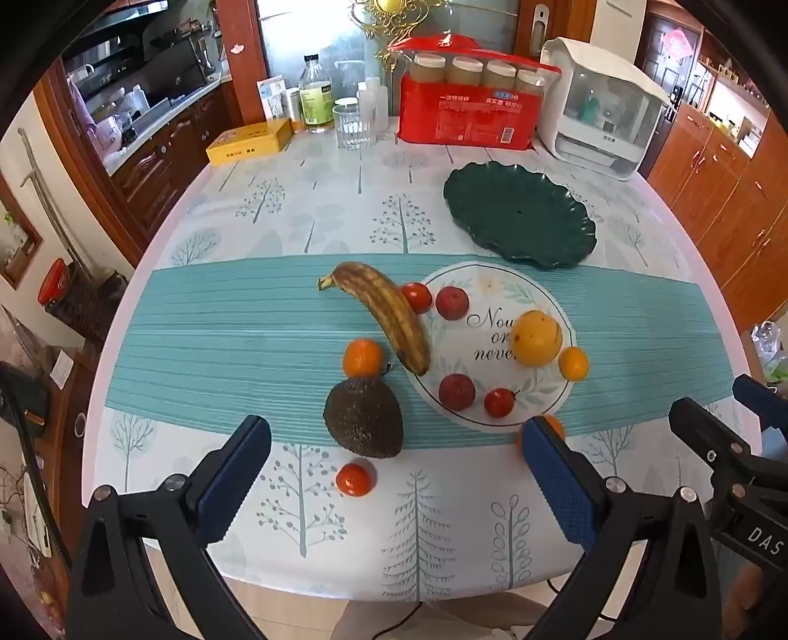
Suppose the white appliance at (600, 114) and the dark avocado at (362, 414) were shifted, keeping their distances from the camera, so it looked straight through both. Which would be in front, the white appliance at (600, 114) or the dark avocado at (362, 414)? the dark avocado
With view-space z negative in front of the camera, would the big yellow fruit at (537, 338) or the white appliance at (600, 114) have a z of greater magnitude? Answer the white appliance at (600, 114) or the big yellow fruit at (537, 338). the white appliance
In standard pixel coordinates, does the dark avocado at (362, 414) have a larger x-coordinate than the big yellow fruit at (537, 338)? no
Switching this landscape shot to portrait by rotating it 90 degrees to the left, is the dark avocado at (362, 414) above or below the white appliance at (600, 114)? below
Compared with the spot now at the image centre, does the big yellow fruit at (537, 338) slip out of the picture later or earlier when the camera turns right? later
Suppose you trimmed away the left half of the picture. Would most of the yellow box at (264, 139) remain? no
